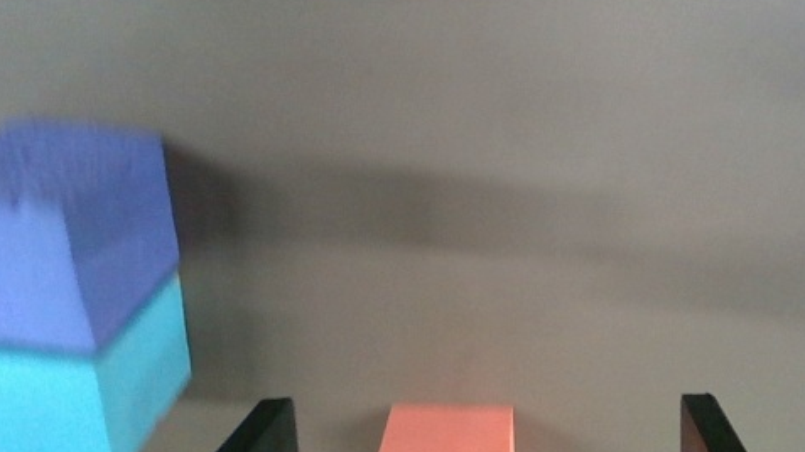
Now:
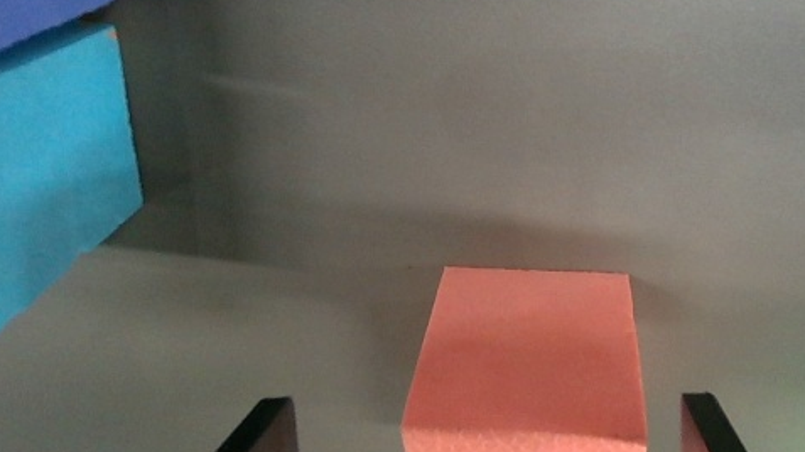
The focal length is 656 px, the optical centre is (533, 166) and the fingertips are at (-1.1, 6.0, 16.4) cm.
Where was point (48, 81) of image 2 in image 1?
[144, 322]
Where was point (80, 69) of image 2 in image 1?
[160, 306]
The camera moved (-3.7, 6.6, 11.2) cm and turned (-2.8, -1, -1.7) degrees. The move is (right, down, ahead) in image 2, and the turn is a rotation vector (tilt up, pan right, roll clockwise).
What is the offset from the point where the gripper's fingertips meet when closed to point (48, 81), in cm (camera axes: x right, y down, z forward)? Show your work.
In image 1: (144, 322)
Lens distortion: small
Corrected for the turn = (144, 322) rotated by (2.8, 1, 1.7) degrees = (159, 276)
Disparity in y = 276 - 81 = 195 px
Pixels from centre = 276 - 166 = 110 px
Depth = (focal length · move down - pixels from centre · move ahead) / disparity = (656 · 6.6 - 110 · 11.2) / 195 = (4329.6 - 1232) / 195 = 3097.6 / 195 = 15.9 cm
Right of the camera ≈ -11.9 cm
Down from the camera ≈ -2.1 cm
From the fingertips = (right, down, depth) - fingertips = (-11.9, -2.1, 15.9) - (-1.1, 6.0, 16.4) = (-10.8, -8.1, -0.5) cm
Between the fingers? no
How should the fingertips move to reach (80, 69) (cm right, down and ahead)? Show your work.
In image 1: (160, 306)
Lens distortion: small
Corrected for the turn = (160, 306) rotated by (2.8, 1, 1.7) degrees = (175, 261)
Disparity in y = 261 - 69 = 192 px
Pixels from centre = 261 - 166 = 95 px
Depth = (focal length · move down - pixels from centre · move ahead) / disparity = (656 · 6.6 - 95 · 11.2) / 192 = (4329.6 - 1064) / 192 = 3265.6 / 192 = 17.0 cm
Right of the camera ≈ -11.9 cm
Down from the camera ≈ -2.5 cm
From the fingertips = (right, down, depth) - fingertips = (-11.9, -2.5, 17.0) - (-1.1, 6.0, 16.4) = (-10.8, -8.5, 0.6) cm
Between the fingers? no
